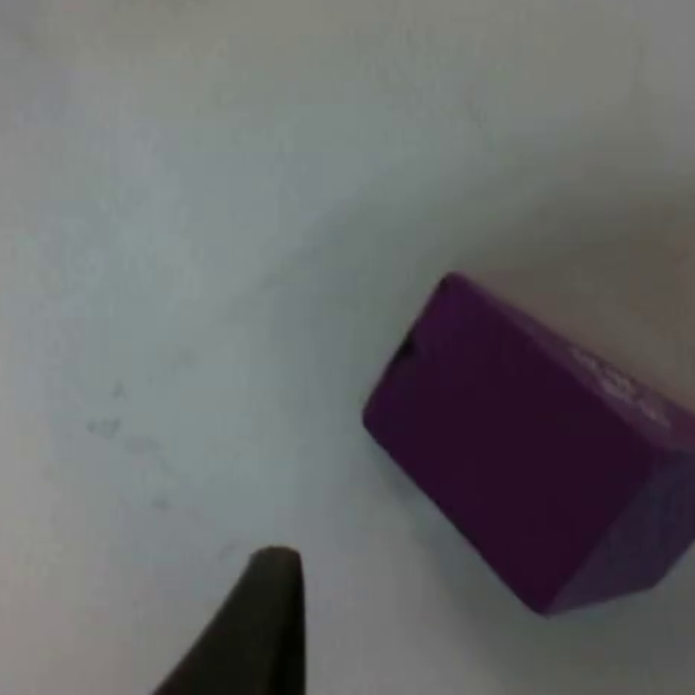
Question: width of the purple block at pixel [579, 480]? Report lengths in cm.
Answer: Around 3.5 centimetres, I'd say.

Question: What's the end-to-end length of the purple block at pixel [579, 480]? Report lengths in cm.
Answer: Around 5.8 centimetres long.

